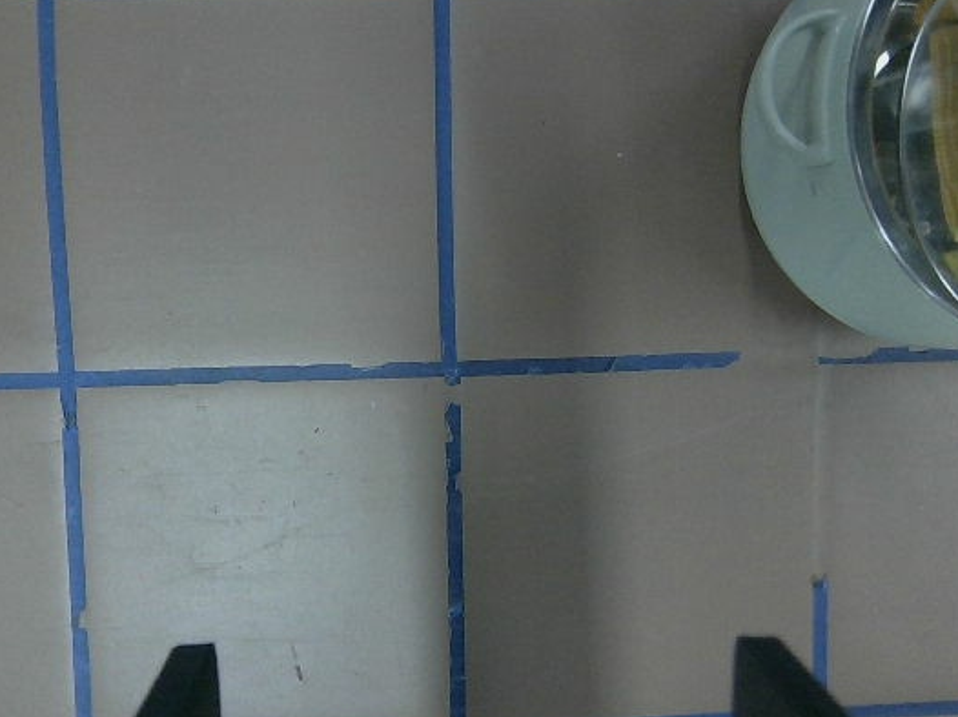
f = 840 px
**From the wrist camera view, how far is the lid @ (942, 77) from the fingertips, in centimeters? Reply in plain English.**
roughly 37.6 cm

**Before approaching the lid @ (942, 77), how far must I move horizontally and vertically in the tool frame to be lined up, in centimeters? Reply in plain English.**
It's 23.6 cm to the right and 16.2 cm up.

